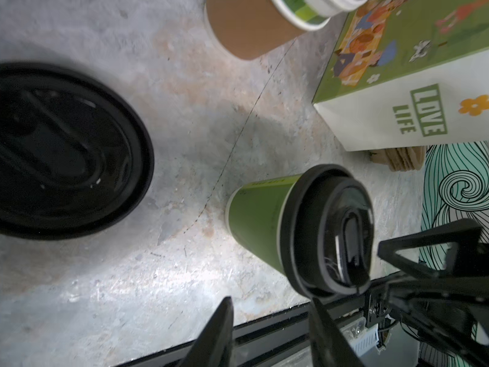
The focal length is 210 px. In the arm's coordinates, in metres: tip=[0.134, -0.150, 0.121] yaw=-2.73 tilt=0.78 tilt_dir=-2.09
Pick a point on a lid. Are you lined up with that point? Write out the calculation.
Lid: pixel (68, 148)
Going straight down, the gripper lands at: (186, 244)
Gap right in the picture ≈ -0.071 m
Gap up in the picture ≈ 0.070 m
Picture right, in the arm's axes = (cos(yaw), sin(yaw)) = (cos(-2.73), sin(-2.73)) = (-0.916, -0.400)
Picture up, in the arm's axes = (-sin(yaw), cos(yaw)) = (0.400, -0.916)
Move = gap right · picture right + gap up · picture up = -0.071 · (-0.916, -0.400) + 0.070 · (0.400, -0.916) = (0.093, -0.036) m
Goal = tip + move = (0.134, -0.150) + (0.093, -0.036) = (0.227, -0.186) m
Length of the move = √(0.093² + (-0.036)²) = 0.100 m
Lined up (within 0.02 m)? 0.100 ≥ 0.02, so no
